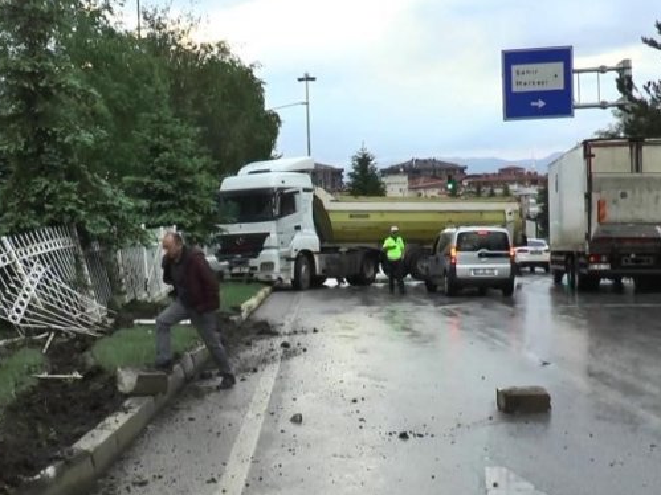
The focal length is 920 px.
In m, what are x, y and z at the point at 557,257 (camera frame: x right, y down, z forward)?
(6.68, 0.29, 27.62)

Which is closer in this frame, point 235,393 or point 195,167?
point 235,393

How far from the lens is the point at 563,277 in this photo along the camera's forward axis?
30.2 metres

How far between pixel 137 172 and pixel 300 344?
13853 mm

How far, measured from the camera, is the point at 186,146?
25.0 metres

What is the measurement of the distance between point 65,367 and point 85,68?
53.9 ft

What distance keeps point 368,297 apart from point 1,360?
14.9 m

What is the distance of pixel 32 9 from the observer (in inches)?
542

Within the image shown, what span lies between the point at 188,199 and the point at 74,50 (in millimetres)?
4921

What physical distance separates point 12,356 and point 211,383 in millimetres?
2285

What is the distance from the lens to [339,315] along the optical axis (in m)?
18.3

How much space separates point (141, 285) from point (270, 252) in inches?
320

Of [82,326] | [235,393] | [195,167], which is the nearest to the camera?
[235,393]

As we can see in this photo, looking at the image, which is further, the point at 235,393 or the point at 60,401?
the point at 235,393

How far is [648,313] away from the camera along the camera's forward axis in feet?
58.6

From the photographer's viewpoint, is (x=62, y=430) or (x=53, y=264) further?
(x=53, y=264)

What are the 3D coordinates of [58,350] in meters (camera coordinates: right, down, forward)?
(-3.33, 1.26, 11.06)

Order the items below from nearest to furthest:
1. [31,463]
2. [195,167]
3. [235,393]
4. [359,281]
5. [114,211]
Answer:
1. [31,463]
2. [235,393]
3. [114,211]
4. [195,167]
5. [359,281]

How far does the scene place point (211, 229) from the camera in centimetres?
2637

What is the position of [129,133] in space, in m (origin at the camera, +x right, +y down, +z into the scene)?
(-5.90, -3.36, 26.50)

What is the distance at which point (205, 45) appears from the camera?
41.3 metres

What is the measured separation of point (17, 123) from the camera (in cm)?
1398

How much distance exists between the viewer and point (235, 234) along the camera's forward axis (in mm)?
27509
